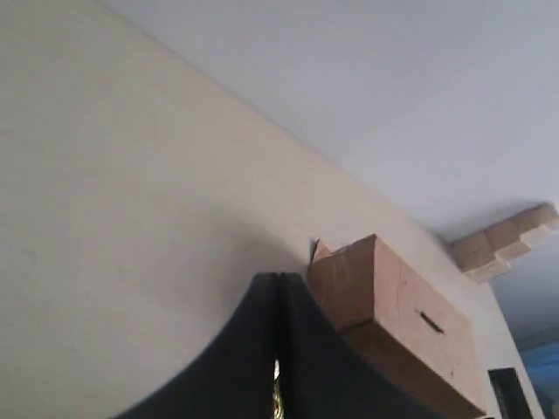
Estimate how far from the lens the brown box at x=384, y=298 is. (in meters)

Looks like 0.450m.

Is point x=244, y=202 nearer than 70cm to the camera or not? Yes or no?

Yes.

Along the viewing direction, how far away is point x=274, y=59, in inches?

Approximately 24.2in.

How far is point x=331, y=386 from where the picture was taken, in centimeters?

The camera is 6.7cm from point x=331, y=386.

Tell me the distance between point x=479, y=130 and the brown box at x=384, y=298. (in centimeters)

That's roughly 40.8cm.

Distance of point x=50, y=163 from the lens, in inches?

That's 15.0in.

